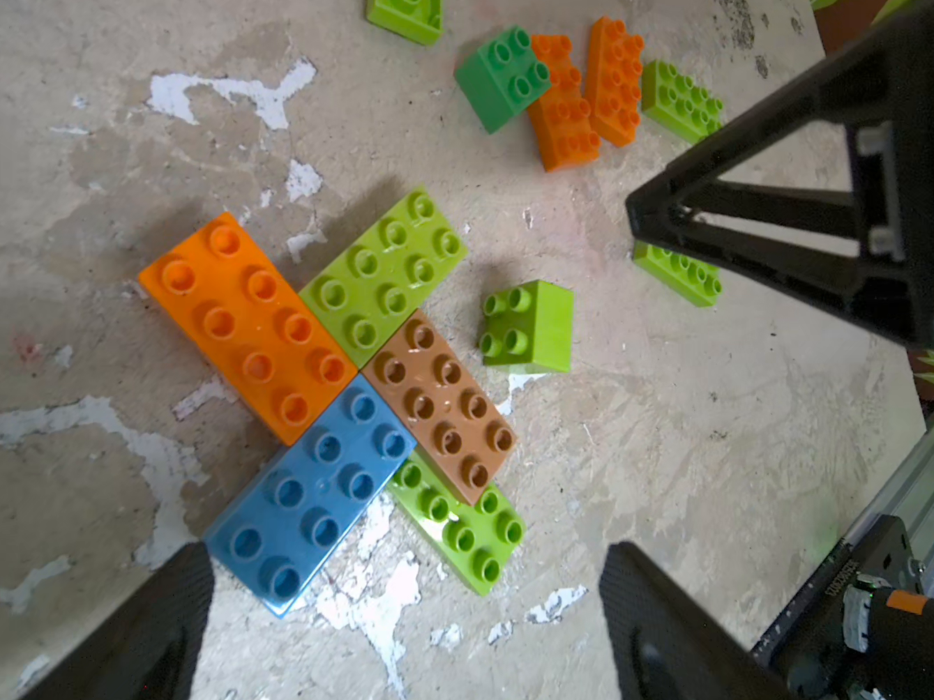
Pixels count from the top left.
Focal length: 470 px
### Moving the orange brick at (217, 282) which way, right or left, would make it less off-centre in the picture?
Right

### Moving from the orange brick at (217, 282) to the lime green two-by-four brick at (477, 535), does the horizontal pixel coordinate increase?
Yes

